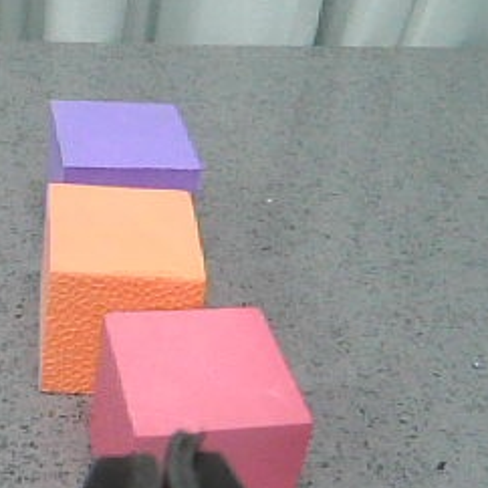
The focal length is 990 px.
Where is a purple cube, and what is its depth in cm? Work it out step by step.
Position in the image: (107, 144)
Endpoints: (53, 142), (194, 147)
Size in pixels = sqrt((194 - 53)^2 + (147 - 142)^2) = 141 px
True size ≈ 6.3 cm
Depth = focal length * true size / size in pixels = 990 * 6.3 / 141 = 44.2 cm
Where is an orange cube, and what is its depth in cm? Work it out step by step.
Position in the image: (122, 245)
Endpoints: (41, 288), (204, 288)
Size in pixels = 204 - 41 = 163 px
True size ≈ 6.0 cm
Depth = focal length * true size / size in pixels = 990 * 6.0 / 163 = 36.4 cm
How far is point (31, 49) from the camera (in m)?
0.64
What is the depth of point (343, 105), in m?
0.63
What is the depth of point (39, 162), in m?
0.53
